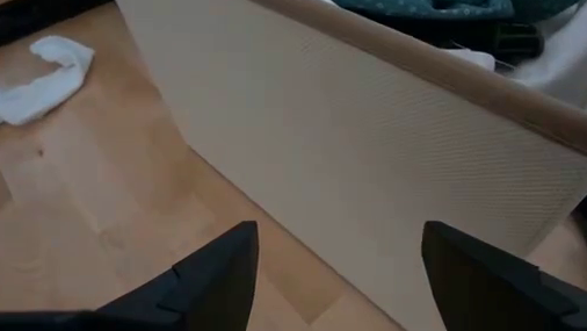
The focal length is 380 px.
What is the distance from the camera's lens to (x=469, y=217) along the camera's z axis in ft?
0.425

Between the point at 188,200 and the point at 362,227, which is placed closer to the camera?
the point at 362,227

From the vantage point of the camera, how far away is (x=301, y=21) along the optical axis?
0.130 metres

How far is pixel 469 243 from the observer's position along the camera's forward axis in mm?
86

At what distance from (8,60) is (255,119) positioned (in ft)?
1.525

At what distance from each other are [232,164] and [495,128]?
0.232 meters

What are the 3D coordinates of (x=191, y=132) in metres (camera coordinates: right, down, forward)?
(-0.090, -0.029, 0.339)

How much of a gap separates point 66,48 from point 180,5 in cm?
36.5

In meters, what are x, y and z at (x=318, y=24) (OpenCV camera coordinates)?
(0.008, -0.046, 0.124)

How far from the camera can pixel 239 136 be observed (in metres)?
0.252

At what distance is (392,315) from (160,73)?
24.9 cm

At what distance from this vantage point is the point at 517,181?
0.104m

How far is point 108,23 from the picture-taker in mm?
536

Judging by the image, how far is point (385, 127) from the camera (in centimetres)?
13.2

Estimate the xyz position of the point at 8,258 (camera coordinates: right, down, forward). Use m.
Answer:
(-0.237, 0.077, 0.318)

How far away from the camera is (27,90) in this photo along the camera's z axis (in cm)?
44.2

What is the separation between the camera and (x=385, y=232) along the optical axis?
0.601 feet

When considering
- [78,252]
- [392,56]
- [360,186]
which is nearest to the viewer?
[392,56]

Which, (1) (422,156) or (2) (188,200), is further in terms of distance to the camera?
(2) (188,200)

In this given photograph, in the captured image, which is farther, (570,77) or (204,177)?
(204,177)

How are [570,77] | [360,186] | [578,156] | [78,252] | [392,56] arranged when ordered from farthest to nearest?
1. [78,252]
2. [570,77]
3. [360,186]
4. [392,56]
5. [578,156]

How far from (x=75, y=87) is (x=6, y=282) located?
9.19 inches

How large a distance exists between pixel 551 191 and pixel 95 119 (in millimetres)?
431
